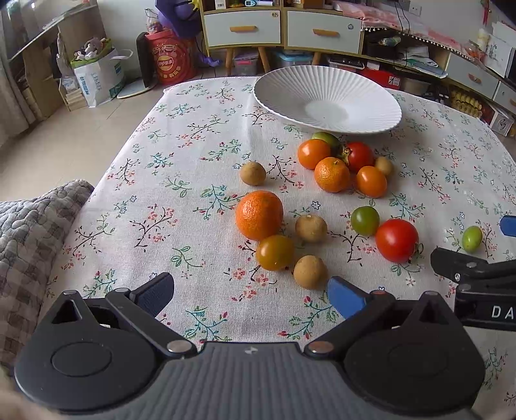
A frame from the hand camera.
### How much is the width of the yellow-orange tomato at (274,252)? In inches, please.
Approx. 1.2 inches

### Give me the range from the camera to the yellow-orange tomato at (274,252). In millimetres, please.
Approx. 182 millimetres

